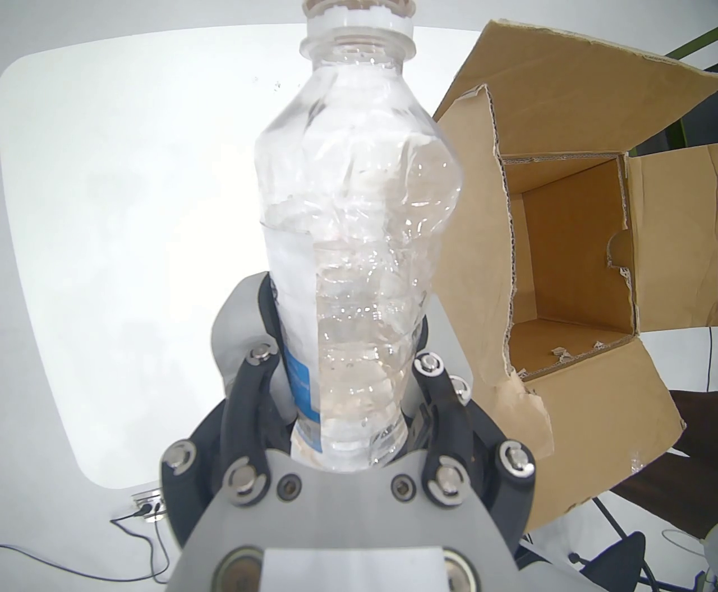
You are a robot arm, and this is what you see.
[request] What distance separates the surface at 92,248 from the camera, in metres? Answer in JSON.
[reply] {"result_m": 0.318}
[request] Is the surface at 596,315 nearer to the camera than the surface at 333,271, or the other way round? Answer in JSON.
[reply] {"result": "surface at 333,271"}
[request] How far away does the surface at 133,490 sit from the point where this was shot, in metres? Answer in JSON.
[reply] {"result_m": 0.343}
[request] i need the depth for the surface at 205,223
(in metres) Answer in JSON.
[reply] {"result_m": 0.349}
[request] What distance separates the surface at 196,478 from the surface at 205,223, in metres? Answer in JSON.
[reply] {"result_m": 0.355}
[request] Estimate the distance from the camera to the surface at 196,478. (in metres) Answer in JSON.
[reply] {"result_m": 0.063}
